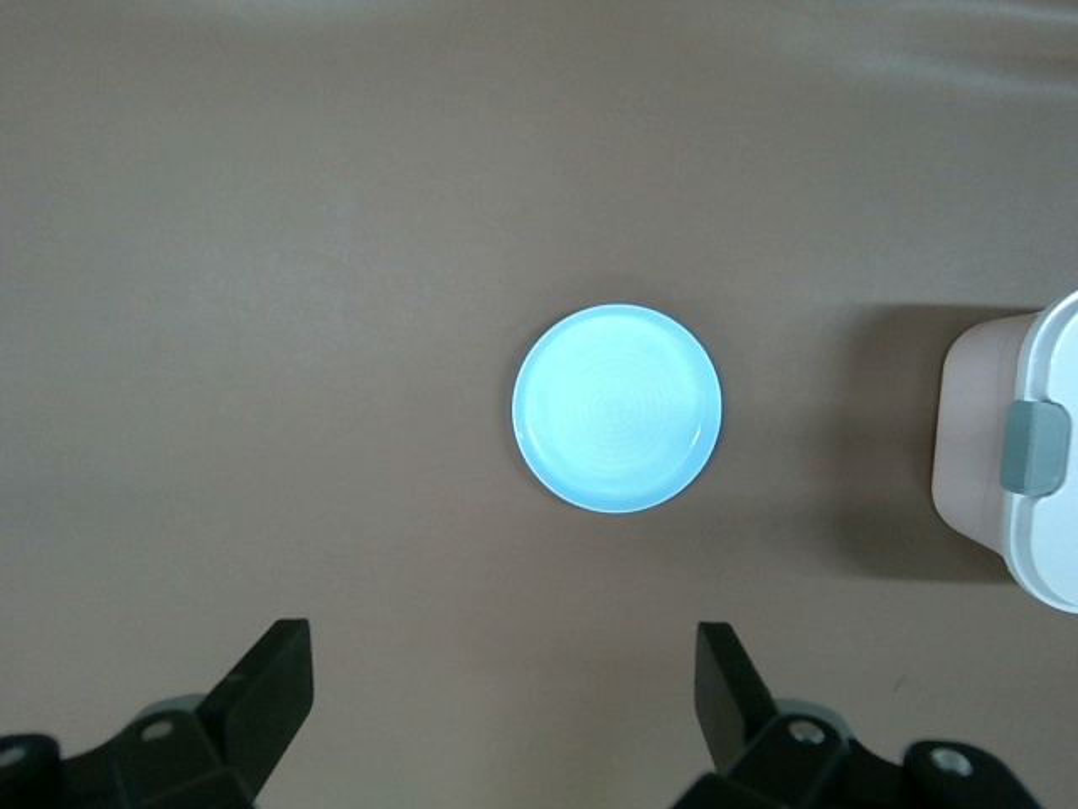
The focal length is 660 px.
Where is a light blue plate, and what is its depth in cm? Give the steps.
Pixel: (617, 408)
Edges: (512, 408), (721, 408)
Size in the image = 721 - 512 = 209 px
Actual size ~ 18.7 cm
Depth = focal length * actual size / size in the image = 660 * 18.7 / 209 = 59.1 cm
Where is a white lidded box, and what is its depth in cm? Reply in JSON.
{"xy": [1028, 506], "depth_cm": 45.6}
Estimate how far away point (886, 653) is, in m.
0.623
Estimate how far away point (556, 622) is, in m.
0.617
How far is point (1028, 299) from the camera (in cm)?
59.6
